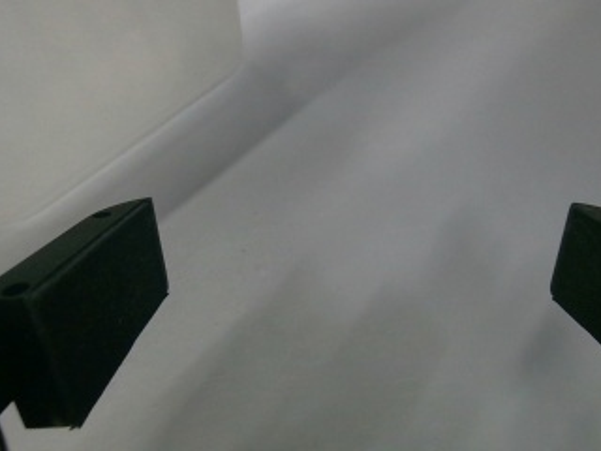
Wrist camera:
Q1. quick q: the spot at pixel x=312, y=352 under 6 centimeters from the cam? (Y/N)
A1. N

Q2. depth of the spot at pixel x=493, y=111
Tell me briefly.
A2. Estimated at 16.3 centimeters.

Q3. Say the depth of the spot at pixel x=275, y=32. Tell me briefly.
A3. Roughly 19.8 centimeters from the viewpoint.

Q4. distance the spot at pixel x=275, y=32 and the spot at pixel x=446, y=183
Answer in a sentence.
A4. My estimate is 11.4 centimeters.

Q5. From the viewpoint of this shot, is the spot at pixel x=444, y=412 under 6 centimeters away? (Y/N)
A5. N

